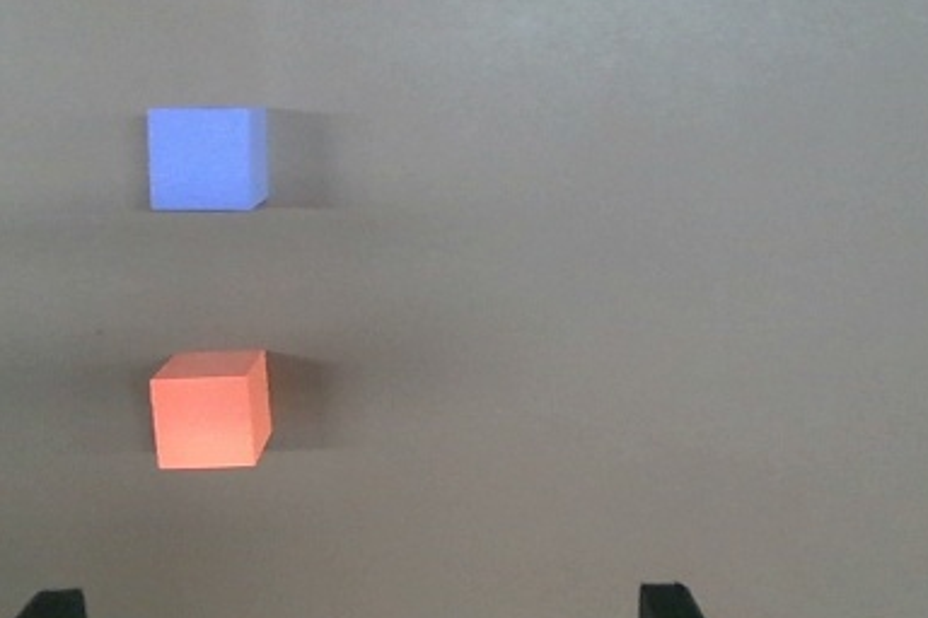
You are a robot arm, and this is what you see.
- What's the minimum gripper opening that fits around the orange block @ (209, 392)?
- 73 mm
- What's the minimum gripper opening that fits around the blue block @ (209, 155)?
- 69 mm
